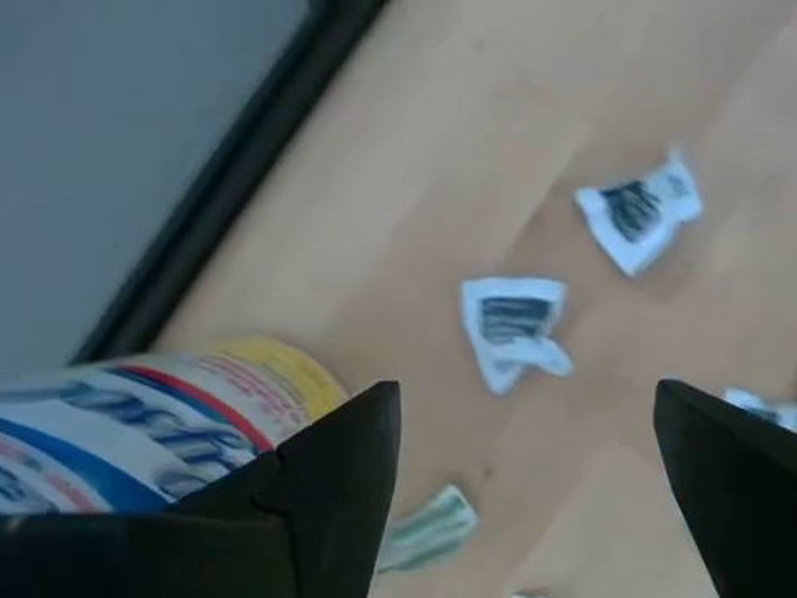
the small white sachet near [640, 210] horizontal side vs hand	Right.
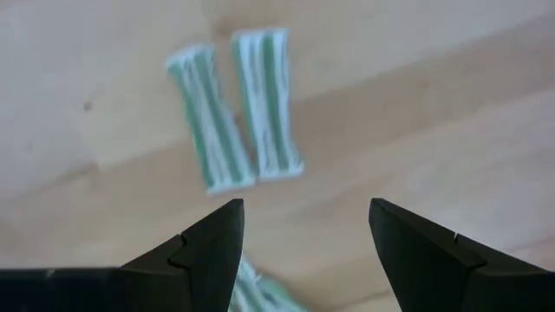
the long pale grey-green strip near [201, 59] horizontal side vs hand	Left.
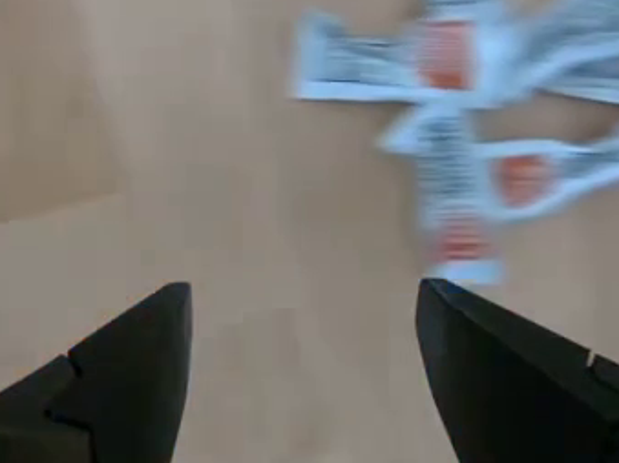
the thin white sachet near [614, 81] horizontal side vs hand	Right.
